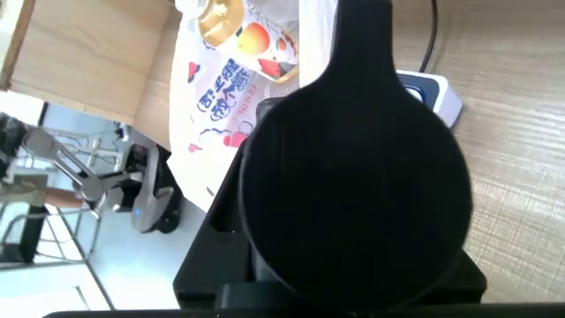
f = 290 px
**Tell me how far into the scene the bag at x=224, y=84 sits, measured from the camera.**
19.0 in

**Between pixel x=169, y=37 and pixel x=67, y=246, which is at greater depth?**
pixel x=67, y=246

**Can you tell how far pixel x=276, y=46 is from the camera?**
15.0 in

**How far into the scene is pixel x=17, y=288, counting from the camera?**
93.2 in

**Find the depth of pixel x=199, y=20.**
13.1 in

